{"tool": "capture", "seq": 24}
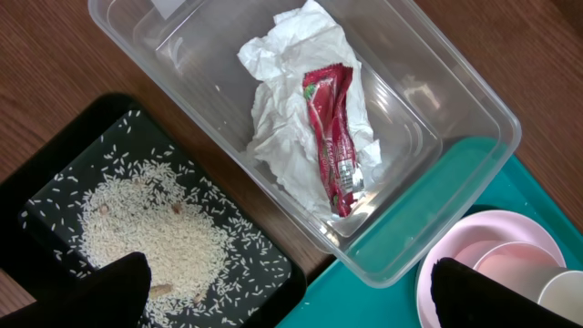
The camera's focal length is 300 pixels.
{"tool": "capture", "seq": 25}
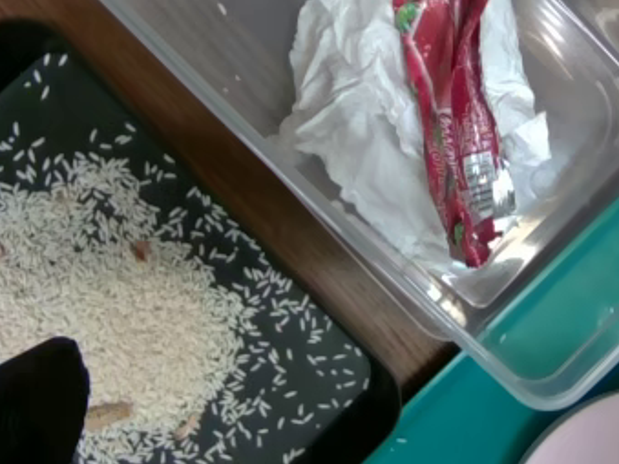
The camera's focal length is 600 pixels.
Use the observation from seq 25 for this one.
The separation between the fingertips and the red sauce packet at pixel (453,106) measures 18.9 centimeters.
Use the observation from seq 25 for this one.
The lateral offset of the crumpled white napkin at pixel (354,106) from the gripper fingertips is 0.8 centimeters to the left.
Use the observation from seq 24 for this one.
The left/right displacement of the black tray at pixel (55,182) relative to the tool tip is 24.1 centimeters to the left.
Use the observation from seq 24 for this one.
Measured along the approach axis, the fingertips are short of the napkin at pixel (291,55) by 23.7 centimeters.
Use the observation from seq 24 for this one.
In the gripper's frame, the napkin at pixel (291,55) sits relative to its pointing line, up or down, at 4.2 centimeters up.
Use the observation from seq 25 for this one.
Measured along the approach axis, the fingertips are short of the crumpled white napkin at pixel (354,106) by 18.3 centimeters.
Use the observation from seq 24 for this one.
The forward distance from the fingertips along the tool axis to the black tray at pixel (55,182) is 18.7 centimeters.
